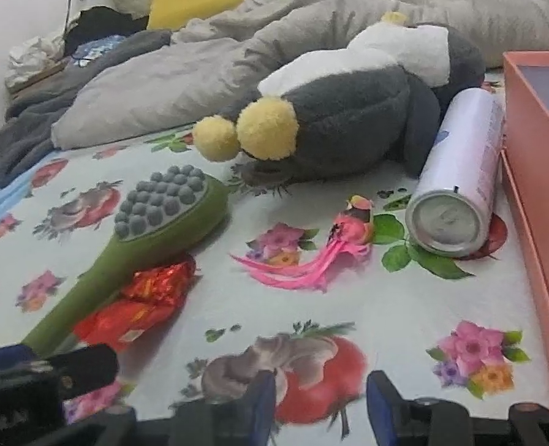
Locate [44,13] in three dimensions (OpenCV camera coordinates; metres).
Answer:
(-1.160, -1.066, 1.889)

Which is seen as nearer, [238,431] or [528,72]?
[238,431]

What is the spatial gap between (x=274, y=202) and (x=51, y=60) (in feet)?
5.72

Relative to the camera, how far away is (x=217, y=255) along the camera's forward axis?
1.271ft

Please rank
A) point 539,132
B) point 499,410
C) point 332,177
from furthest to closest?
1. point 332,177
2. point 539,132
3. point 499,410

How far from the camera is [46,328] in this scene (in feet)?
1.09

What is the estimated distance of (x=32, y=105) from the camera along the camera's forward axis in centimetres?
99.3

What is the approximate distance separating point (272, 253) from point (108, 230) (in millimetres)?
211

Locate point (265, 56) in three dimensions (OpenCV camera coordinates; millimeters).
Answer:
(-16, -234, 609)

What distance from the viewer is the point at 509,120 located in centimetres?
32.7

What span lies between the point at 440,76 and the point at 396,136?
0.320ft

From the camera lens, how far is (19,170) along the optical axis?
0.74 m

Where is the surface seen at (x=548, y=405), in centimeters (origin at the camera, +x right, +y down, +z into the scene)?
(14.6, 9.6, 19.7)

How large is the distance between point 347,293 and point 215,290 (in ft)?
0.34

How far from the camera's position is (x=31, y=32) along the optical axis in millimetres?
1808

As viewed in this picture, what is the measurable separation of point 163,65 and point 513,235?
0.67 metres

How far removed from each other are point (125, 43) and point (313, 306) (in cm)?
98.9

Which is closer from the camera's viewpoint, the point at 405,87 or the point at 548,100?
the point at 548,100

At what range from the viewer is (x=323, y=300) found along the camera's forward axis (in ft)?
1.04

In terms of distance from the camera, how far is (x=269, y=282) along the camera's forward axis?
13.43 inches

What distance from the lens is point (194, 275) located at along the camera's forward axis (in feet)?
1.22

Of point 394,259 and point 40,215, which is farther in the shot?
point 40,215

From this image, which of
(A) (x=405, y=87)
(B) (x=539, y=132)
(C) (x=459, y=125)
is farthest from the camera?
(A) (x=405, y=87)
